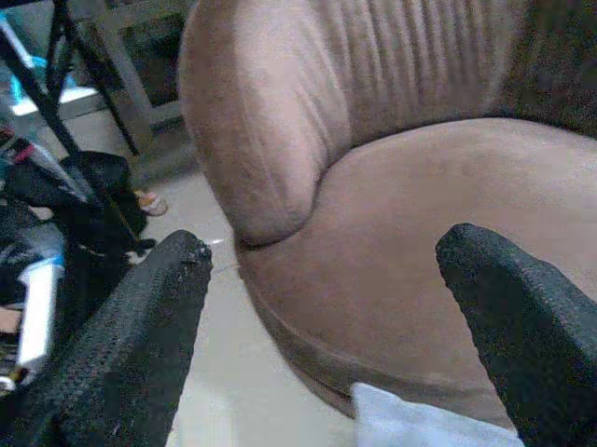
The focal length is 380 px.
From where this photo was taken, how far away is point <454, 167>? Roughly 667 mm from the viewpoint.
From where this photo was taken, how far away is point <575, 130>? Roughly 736 mm from the viewpoint.
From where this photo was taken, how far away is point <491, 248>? Roughly 85 mm from the viewpoint.
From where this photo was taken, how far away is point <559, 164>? Roughly 648 mm from the viewpoint.
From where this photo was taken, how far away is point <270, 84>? Roughly 534 mm from the viewpoint.
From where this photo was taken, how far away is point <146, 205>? Roughly 1232 mm from the viewpoint.
